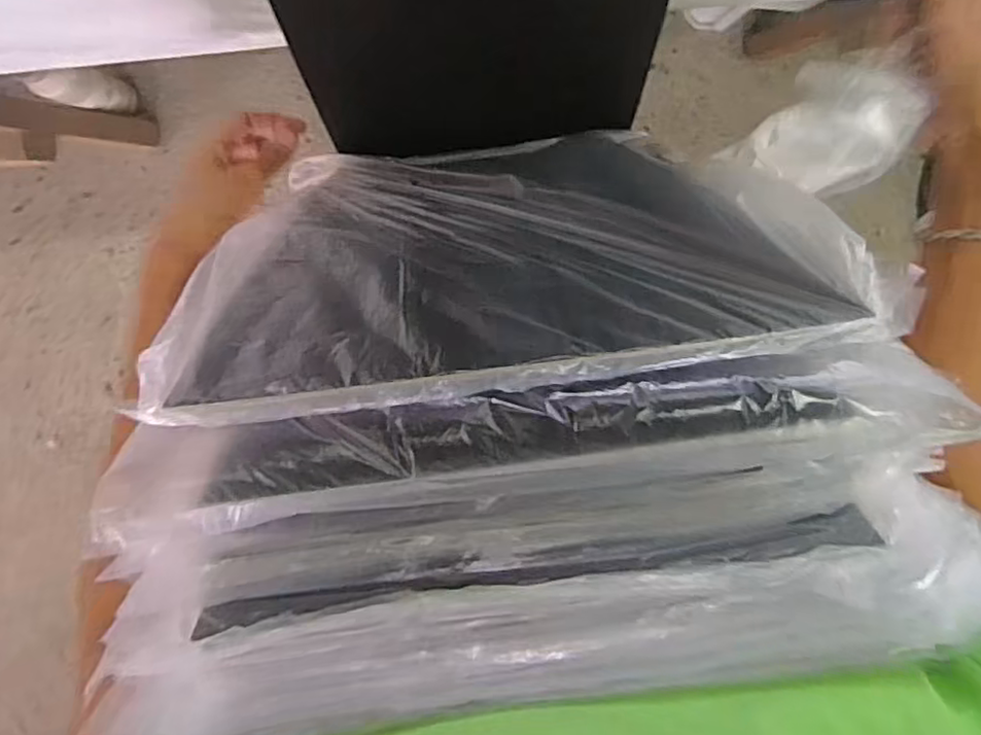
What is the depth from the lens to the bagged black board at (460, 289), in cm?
34.9
